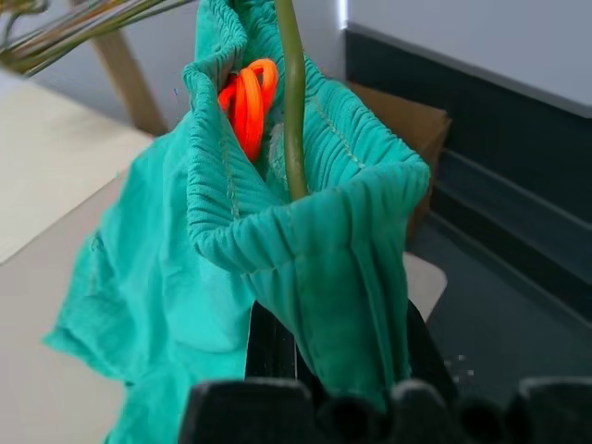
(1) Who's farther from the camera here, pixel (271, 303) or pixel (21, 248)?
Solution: pixel (21, 248)
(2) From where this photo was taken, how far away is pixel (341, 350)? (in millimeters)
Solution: 77 millimetres
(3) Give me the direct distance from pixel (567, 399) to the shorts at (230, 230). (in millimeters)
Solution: 62 millimetres
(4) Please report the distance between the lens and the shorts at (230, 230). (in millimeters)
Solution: 74 millimetres
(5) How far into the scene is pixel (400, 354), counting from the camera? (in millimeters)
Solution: 78 millimetres
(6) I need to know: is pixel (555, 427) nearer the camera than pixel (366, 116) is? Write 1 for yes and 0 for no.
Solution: 1
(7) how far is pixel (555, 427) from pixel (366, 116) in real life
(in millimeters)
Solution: 68 millimetres
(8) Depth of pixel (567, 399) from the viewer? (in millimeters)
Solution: 54 millimetres
